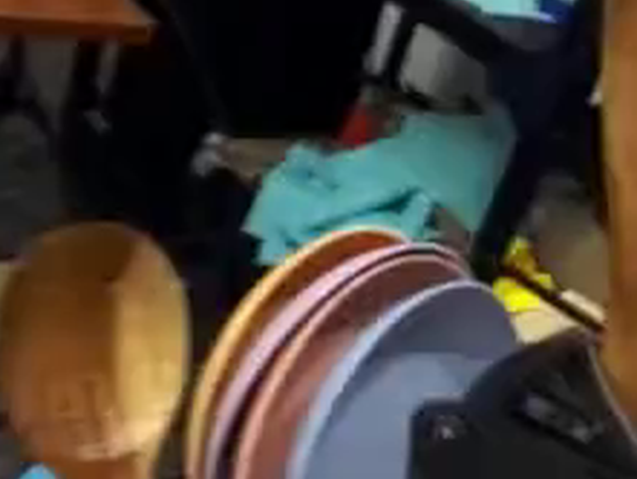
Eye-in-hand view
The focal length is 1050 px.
Guess how far the surface at (295, 266) is from the lens. (in metres)
=> 0.5 metres
Give me the range from the camera to the surface at (200, 212). (in metres)
=> 2.3 metres
How far away does the surface at (252, 206) sit from the point where this was shot in metres?
=> 2.2 metres
